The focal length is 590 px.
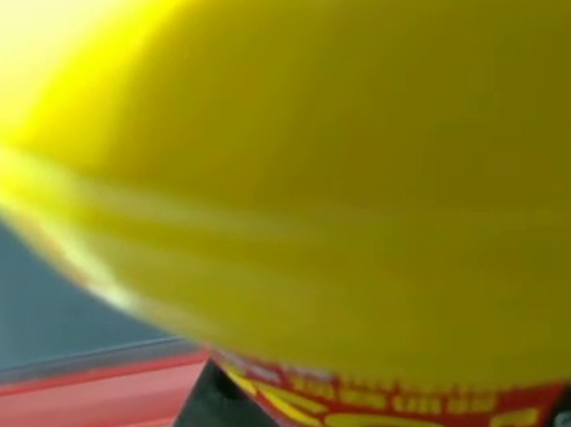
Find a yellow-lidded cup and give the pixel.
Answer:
(377, 118)

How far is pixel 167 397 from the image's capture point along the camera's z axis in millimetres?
310

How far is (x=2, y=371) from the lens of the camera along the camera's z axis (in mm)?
318

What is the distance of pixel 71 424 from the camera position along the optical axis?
12.67 inches

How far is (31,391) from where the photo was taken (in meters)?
0.316

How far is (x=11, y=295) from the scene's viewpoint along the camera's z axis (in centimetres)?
35.8
